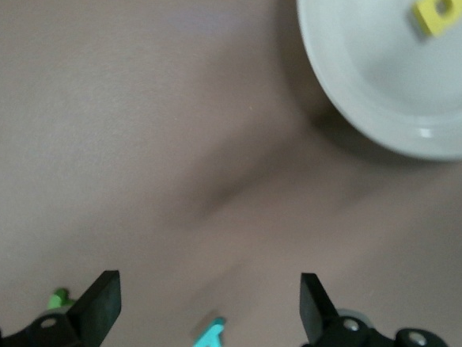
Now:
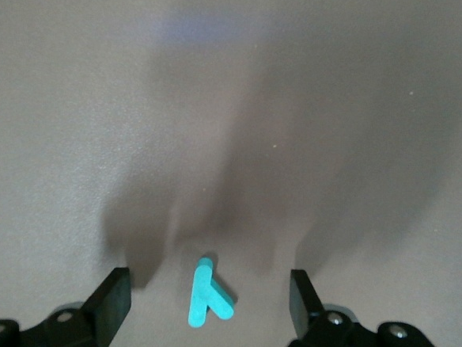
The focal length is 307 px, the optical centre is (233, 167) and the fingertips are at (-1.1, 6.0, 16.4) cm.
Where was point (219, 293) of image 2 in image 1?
[218, 341]
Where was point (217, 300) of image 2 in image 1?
[215, 344]
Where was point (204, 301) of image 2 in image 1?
[207, 341]
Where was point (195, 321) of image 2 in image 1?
out of view
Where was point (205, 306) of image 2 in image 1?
[206, 344]
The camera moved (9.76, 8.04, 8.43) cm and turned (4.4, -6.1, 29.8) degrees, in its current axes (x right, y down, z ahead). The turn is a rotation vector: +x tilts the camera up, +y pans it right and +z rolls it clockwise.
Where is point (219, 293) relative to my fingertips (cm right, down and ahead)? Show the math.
In image 1: (218, 341)
Lens distortion: small
With the camera's turn undone = (218, 341) rotated by (-4.4, 6.1, -29.8) degrees = (350, 350)
Parallax in x = 350 − 219 = 131 px
Pixels from centre = 350 − 233 = 117 px
Depth = (focal length × move right − pixels from centre × move ahead) ÷ parallax = (307 × 9.76 − 117 × 8.43) ÷ 131 = (2996.32 − 986.31) ÷ 131 = 2010.01 ÷ 131 = 15.3 cm
Right of the camera = (x − centre x) × depth ÷ focal length = (219 − 233) × 15.3 ÷ 307 = -0.7 cm
Down from the camera = (y − centre y) × depth ÷ focal length = (293 − 167) × 15.3 ÷ 307 = 6.3 cm
From the fingertips = (right, down, depth) − fingertips = (-0.7, 6.3, 15.3) − (-1.1, 6.0, 16.4) = (0.4, 0.3, -1.1) cm
Would the fingertips close on that exact spot? yes
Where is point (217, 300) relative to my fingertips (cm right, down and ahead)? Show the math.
In image 1: (215, 344)
Lens distortion: small
With the camera's turn undone = (215, 344) rotated by (-4.4, 6.1, -29.8) degrees = (349, 355)
Parallax in x = 349 − 217 = 132 px
Pixels from centre = 349 − 233 = 116 px
Depth = (focal length × move right − pixels from centre × move ahead) ÷ parallax = (307 × 9.76 − 116 × 8.43) ÷ 132 = (2996.32 − 977.88) ÷ 132 = 2018.44 ÷ 132 = 15.3 cm
Right of the camera = (x − centre x) × depth ÷ focal length = (217 − 233) × 15.3 ÷ 307 = -0.8 cm
Down from the camera = (y − centre y) × depth ÷ focal length = (300 − 167) × 15.3 ÷ 307 = 6.6 cm
From the fingertips = (right, down, depth) − fingertips = (-0.8, 6.6, 15.3) − (-1.1, 6.0, 16.4) = (0.3, 0.6, -1.1) cm
Would the fingertips close on that exact spot? yes
